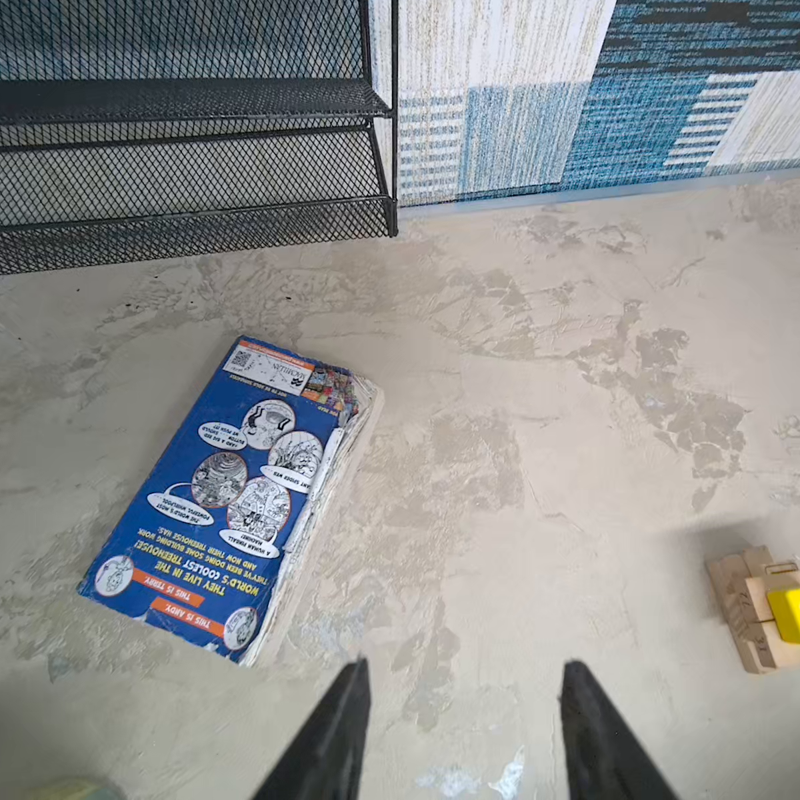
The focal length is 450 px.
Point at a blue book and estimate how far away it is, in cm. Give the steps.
Location: (226, 499)
Opposite edges: (158, 459), (313, 525)
Apparent size = √((313 - 158)² + (525 - 459)²) = 168 px
Physical size ≈ 12.2 cm
Depth = focal length · physical size / apparent size = 450 · 12.2 / 168 = 32.7 cm
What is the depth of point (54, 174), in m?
0.376
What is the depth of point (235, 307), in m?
0.412
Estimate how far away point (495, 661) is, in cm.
31.6
